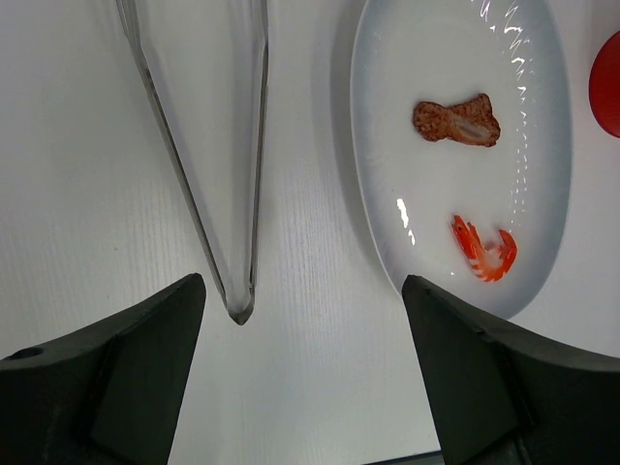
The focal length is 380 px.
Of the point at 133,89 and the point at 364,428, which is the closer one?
the point at 133,89

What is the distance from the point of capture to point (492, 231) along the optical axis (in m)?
0.349

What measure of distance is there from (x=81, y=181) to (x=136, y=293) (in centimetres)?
9.5

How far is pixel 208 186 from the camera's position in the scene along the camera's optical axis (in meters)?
0.301

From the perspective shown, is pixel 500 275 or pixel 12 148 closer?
pixel 12 148

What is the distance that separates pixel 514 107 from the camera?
33.3 cm

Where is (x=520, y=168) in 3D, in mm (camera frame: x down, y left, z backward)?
(-62, -192, -344)

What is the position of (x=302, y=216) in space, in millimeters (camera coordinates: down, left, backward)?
(-16, 7, -320)

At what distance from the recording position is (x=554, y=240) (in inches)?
13.38

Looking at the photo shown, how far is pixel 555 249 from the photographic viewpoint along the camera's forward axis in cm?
33.9

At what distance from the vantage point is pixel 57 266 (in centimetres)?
28.9

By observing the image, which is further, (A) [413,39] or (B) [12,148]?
(A) [413,39]

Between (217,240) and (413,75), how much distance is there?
21.2cm

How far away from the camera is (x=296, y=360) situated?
34.1 cm

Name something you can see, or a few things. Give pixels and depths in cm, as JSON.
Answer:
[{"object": "shrimp", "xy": [484, 250], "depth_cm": 34.5}]

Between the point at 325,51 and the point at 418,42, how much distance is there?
77 millimetres

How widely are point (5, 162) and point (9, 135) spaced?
0.78 inches

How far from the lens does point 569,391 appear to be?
0.058 m
